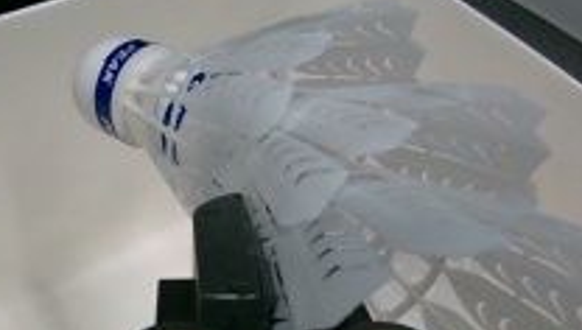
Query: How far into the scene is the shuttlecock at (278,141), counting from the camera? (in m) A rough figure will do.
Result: 0.12 metres
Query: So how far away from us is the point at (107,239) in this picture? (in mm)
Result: 295 millimetres
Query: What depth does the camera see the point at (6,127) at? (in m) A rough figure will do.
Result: 0.23 metres
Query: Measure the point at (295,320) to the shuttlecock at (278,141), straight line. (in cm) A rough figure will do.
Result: 5 centimetres
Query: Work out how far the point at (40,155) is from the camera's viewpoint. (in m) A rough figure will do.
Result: 0.24 metres
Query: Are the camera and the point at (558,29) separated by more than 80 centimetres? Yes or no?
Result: yes
